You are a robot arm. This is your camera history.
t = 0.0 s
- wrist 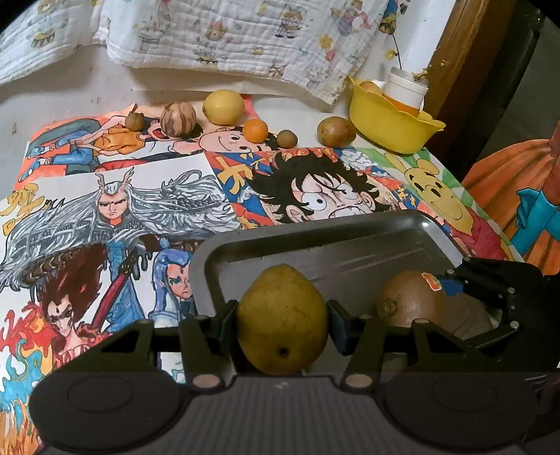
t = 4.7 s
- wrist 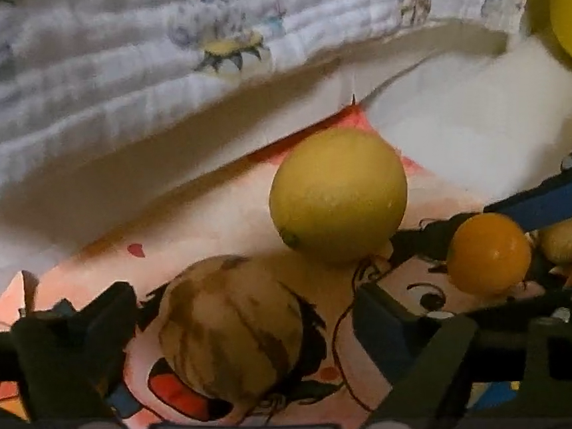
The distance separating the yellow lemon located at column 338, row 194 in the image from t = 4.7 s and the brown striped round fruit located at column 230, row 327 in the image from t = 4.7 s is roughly 7.0 centimetres.
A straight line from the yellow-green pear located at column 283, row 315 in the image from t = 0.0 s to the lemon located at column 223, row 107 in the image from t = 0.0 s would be 31.4 centimetres long.
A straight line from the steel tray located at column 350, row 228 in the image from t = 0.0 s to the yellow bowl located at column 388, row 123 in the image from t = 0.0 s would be 28.0 centimetres long.
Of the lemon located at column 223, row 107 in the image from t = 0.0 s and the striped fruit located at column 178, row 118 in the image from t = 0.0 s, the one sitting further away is the lemon.
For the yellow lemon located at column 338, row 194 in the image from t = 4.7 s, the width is 5.9 centimetres.
